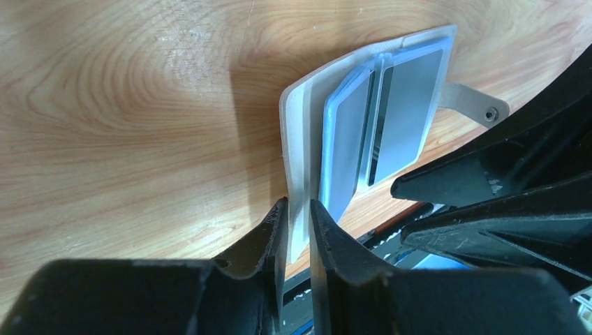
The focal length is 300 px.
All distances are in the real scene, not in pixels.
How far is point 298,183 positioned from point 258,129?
0.105 feet

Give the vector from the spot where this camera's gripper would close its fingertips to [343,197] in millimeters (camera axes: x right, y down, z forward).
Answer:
(28, 0, 39)

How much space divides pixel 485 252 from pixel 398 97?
9.5 cm

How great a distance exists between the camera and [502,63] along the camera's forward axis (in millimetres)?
278

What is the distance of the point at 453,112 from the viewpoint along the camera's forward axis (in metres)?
0.265

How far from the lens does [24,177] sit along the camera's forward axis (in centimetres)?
9.6

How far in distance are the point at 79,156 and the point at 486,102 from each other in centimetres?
23.6

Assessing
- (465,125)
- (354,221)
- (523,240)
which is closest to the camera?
(523,240)

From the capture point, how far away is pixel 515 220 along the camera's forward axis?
0.126 meters

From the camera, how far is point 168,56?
104mm

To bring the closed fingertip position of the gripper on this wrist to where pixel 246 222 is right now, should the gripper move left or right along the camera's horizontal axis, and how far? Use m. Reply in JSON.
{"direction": "left", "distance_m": 0.030}

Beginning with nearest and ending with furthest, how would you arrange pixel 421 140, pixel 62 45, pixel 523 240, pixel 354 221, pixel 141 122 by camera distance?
pixel 62 45, pixel 141 122, pixel 523 240, pixel 421 140, pixel 354 221

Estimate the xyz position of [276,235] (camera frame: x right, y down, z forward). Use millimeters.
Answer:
(-8, 21, 98)

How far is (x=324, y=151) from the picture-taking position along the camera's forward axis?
0.145 m

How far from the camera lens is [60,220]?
109 millimetres

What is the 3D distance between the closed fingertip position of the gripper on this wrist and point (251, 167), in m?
0.031

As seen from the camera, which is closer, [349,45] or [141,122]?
[141,122]

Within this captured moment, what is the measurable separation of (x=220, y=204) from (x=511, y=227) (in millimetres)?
135

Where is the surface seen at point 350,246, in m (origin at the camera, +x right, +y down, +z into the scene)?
(0.015, 0.023, 0.089)

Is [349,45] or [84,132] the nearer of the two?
[84,132]

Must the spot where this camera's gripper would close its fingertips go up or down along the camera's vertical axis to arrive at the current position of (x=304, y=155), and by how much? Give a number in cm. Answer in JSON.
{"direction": "up", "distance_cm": 2.5}

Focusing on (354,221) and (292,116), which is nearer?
(292,116)

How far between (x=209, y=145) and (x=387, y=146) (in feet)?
0.386

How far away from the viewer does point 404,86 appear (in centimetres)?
17.8

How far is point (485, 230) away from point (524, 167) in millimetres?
51

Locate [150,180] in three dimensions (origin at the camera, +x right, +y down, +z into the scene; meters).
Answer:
(-0.062, 0.004, 0.123)

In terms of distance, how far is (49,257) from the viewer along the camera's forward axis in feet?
0.372
